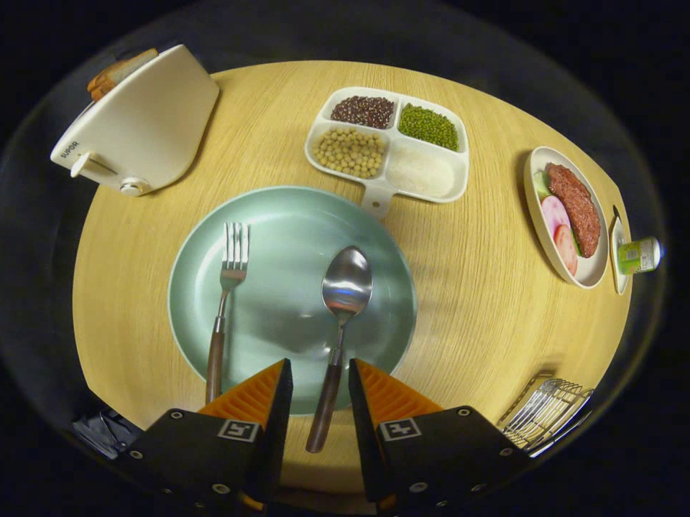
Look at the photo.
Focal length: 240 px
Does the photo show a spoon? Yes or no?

Yes.

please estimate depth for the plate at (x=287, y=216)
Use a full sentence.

The image puts the plate at (x=287, y=216) at a depth of 7.8 inches.

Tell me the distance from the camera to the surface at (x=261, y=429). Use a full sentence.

The surface at (x=261, y=429) lies at roughly 2.4 inches from the camera.

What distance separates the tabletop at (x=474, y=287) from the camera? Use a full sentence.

The estimated depth of the tabletop at (x=474, y=287) from the camera is 7.8 inches.

